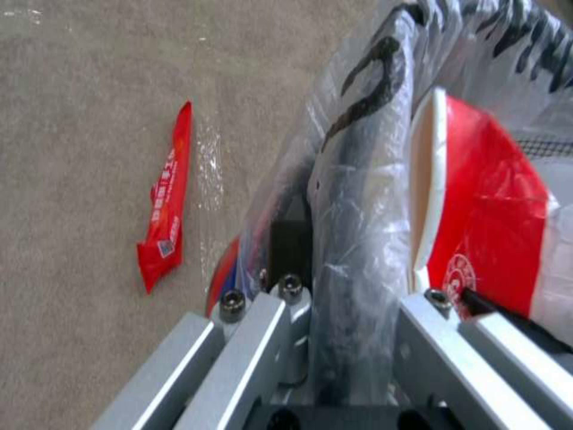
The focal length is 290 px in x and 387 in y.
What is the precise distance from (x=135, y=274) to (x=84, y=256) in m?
0.066

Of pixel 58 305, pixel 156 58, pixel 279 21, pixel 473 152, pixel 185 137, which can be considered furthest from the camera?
pixel 279 21

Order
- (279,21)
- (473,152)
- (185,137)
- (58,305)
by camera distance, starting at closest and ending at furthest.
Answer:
(473,152) → (58,305) → (185,137) → (279,21)

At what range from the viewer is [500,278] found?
0.149 meters

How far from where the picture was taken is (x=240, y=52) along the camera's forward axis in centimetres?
61.4

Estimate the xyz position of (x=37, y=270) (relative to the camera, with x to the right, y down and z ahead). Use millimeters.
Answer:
(-315, 54, 366)

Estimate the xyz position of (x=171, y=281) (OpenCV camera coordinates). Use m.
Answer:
(-0.165, 0.073, 0.421)

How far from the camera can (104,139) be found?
17.75 inches

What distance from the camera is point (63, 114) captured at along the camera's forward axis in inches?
17.34

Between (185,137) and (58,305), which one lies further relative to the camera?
(185,137)

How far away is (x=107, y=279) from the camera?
39.2cm

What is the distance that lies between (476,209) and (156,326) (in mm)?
386

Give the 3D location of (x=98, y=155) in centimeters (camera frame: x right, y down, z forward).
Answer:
(-28.4, -6.7, 43.9)

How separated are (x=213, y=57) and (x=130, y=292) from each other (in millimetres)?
374

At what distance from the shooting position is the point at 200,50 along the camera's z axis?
0.577 meters

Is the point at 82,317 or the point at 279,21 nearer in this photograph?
the point at 82,317

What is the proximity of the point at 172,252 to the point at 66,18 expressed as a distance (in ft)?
1.218

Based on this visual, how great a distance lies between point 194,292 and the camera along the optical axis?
429 mm

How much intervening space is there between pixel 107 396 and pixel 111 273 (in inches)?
4.58

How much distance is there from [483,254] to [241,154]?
437 millimetres

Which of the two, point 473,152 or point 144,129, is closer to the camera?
point 473,152

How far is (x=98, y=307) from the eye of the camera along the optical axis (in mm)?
377

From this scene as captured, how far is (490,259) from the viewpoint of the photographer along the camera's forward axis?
0.152m
